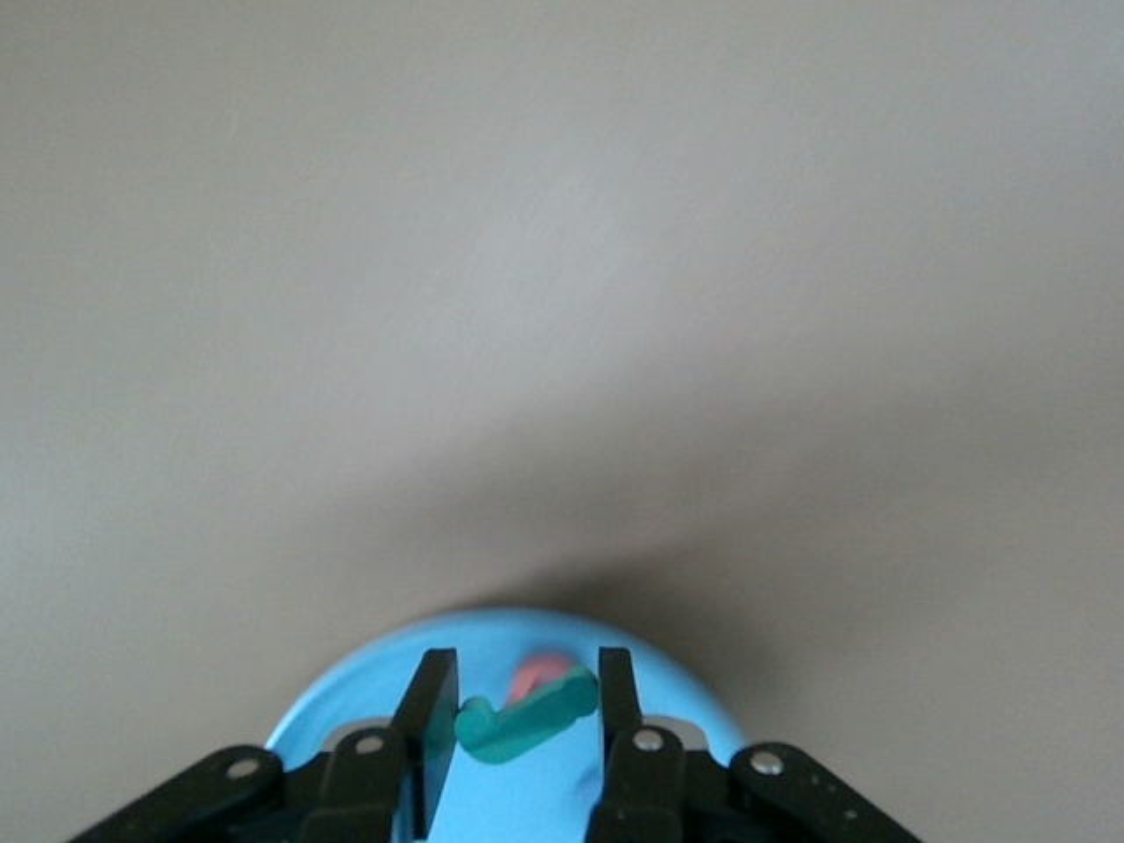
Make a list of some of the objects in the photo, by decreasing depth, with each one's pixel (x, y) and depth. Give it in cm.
1. blue plate: [548, 792], 25.8 cm
2. pink object: [540, 670], 24.0 cm

